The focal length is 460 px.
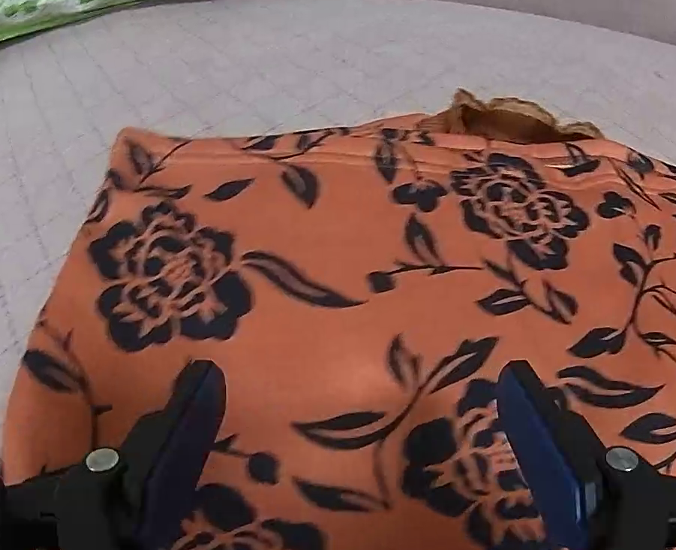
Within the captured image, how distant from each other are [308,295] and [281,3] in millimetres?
445

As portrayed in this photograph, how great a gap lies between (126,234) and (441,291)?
143 mm

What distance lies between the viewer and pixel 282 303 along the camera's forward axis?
7.16 inches

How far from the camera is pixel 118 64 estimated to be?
368 millimetres

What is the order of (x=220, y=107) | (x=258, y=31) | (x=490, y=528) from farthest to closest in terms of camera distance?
(x=258, y=31) → (x=220, y=107) → (x=490, y=528)

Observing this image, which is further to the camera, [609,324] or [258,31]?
[258,31]

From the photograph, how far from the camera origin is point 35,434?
12.9 cm

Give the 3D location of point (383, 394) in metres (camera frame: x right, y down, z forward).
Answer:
(0.016, 0.043, 0.161)

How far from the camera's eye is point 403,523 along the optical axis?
0.428 ft

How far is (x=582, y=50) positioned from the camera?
43.2 centimetres

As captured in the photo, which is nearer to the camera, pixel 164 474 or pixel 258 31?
pixel 164 474

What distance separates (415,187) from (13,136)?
32.5 cm

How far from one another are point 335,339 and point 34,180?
24.4 cm

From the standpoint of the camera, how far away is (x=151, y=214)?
0.205 m

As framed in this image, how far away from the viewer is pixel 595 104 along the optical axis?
0.346 m

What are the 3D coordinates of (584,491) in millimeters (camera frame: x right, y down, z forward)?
(41, 37, 63)

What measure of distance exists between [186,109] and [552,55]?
1.219ft

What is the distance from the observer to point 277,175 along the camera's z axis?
22.5 centimetres

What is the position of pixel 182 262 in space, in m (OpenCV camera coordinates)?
(-0.067, -0.005, 0.192)

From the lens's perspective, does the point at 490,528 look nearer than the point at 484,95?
Yes

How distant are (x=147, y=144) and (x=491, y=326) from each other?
0.198 meters

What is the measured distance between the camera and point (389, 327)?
17.8cm

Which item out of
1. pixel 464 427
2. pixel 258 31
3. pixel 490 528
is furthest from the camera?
pixel 258 31
